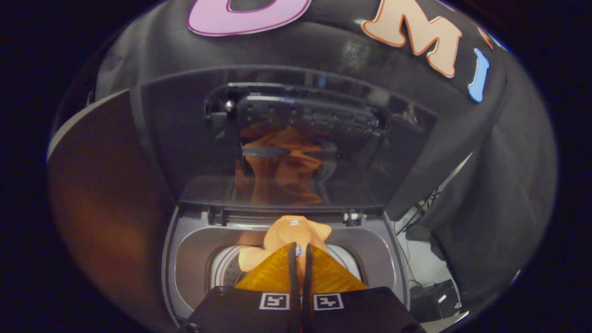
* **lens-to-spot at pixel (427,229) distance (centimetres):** 94.2
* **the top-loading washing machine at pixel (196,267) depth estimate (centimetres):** 20.5
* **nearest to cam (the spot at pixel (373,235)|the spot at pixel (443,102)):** spot at pixel (373,235)
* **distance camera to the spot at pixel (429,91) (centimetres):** 31.0
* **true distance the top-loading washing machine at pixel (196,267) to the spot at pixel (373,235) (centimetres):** 31.7
